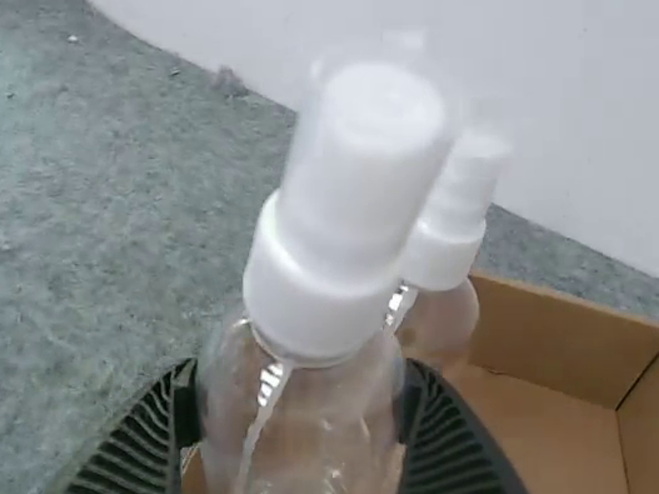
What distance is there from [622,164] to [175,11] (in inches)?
14.09

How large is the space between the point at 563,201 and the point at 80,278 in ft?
0.989

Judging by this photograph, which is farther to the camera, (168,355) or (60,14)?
(60,14)

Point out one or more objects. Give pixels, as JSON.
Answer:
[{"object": "held bottle", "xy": [453, 239]}, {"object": "clear bottle", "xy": [300, 457]}, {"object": "cardboard box", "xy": [559, 372]}]

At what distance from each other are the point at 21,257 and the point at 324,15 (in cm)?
25.9

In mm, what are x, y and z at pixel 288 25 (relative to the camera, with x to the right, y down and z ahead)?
(-31, -164, 424)

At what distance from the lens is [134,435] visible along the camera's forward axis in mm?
95

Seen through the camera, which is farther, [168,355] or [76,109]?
[76,109]

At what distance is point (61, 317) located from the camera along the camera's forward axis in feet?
0.820

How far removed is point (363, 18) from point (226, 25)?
123 mm

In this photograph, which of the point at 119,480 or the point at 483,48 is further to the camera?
the point at 483,48

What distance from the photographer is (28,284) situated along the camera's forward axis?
261 mm

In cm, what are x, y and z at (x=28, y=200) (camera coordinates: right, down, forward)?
(-16.5, -2.5, 30.5)

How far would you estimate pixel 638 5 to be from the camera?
307 mm

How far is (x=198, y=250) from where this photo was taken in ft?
0.981

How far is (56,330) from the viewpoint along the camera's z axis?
24.4 cm

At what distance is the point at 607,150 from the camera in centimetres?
35.4

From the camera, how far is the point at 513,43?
351mm
